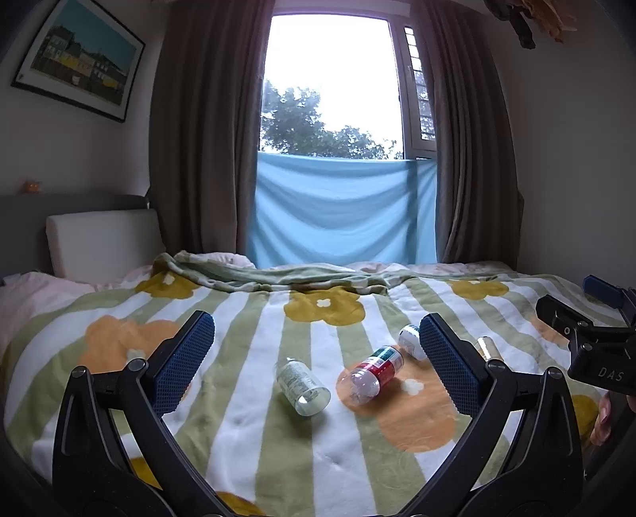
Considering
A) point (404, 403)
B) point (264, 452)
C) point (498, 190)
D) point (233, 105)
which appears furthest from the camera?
point (498, 190)

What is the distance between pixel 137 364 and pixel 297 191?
1264 millimetres

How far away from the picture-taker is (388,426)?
28.8 cm

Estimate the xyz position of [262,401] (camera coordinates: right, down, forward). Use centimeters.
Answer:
(-9.4, 26.6, 34.7)

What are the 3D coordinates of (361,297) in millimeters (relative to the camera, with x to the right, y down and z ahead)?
(139, 166, 761)

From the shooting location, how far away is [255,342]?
0.530 metres

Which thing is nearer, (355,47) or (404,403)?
(404,403)

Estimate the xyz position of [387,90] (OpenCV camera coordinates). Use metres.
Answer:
(0.434, -0.966, 1.270)

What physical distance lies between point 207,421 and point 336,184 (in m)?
1.211

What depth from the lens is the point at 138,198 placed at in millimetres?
956

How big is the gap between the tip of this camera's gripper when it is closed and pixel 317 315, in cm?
57.2

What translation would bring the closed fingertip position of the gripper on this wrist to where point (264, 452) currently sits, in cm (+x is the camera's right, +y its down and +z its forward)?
(-7.3, 24.7, 10.8)

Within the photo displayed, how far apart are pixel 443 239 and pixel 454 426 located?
1122 mm

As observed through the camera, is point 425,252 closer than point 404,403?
No

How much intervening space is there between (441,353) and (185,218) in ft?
4.113

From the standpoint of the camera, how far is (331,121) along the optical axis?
1.278 m

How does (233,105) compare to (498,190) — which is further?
(498,190)

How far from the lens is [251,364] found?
450 mm

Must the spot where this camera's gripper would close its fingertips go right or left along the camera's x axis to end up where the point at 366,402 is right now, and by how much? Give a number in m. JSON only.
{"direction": "right", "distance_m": 0.082}

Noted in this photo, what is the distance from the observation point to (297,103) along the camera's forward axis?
124.4 centimetres

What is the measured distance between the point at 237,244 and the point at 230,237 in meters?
0.084

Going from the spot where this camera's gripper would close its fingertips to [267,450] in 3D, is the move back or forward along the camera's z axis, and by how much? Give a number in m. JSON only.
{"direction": "forward", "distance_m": 0.113}

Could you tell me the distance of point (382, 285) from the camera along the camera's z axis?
84.5 cm

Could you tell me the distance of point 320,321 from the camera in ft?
2.129

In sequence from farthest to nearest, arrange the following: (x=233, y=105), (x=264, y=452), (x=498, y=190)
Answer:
(x=498, y=190)
(x=233, y=105)
(x=264, y=452)

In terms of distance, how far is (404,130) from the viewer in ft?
4.207

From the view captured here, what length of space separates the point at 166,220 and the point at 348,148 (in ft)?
3.438
